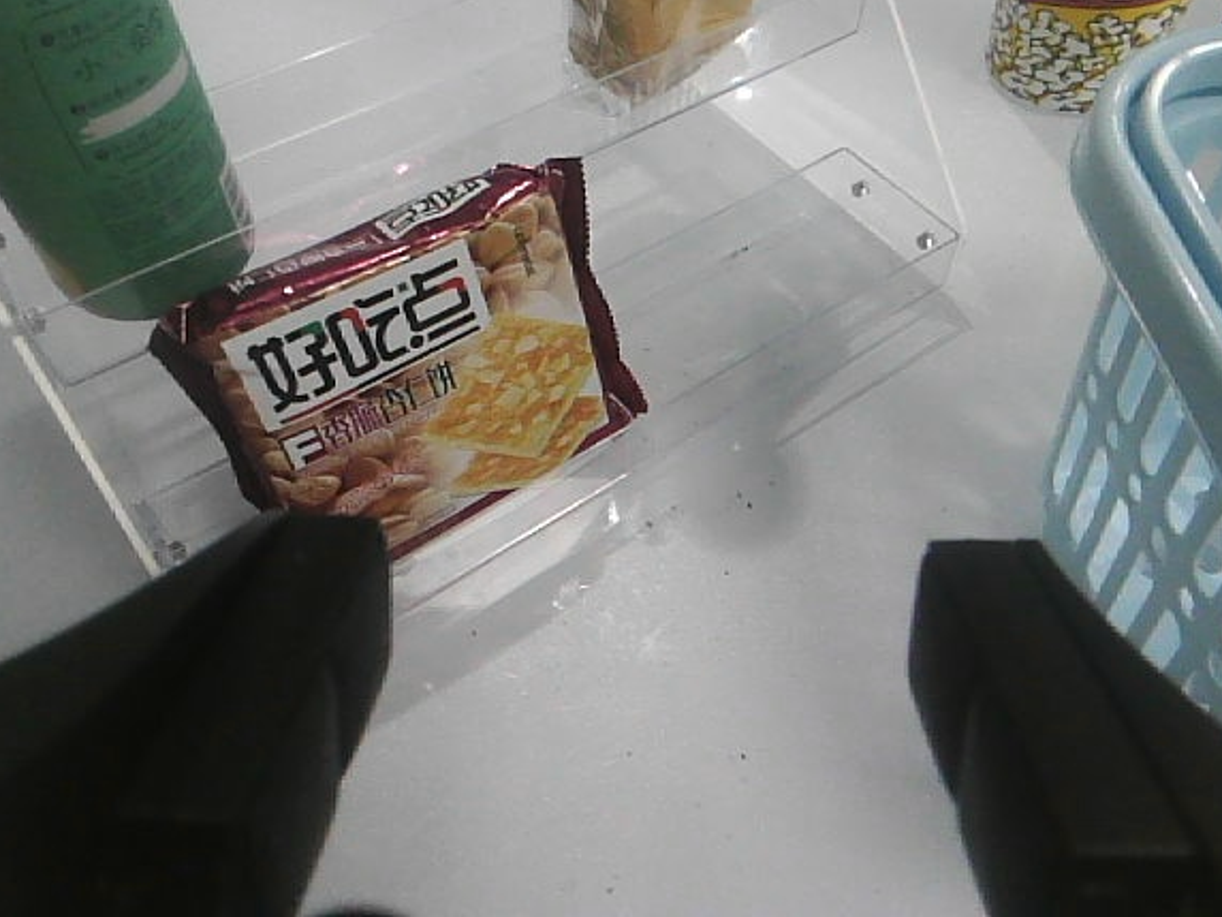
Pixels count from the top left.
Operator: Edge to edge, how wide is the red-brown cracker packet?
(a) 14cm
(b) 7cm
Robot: (a) 14cm
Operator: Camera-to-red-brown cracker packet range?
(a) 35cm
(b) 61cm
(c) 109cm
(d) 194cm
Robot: (a) 35cm
